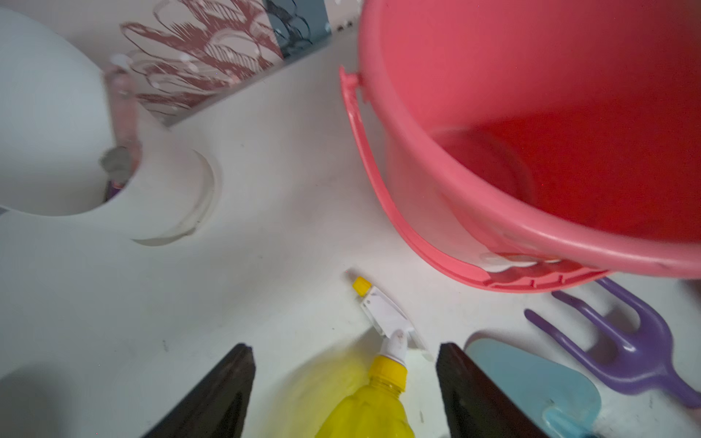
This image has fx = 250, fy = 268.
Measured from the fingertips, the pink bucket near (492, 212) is 7.4 cm away.
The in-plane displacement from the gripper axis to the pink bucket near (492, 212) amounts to 5.3 cm to the right and 4.9 cm up.
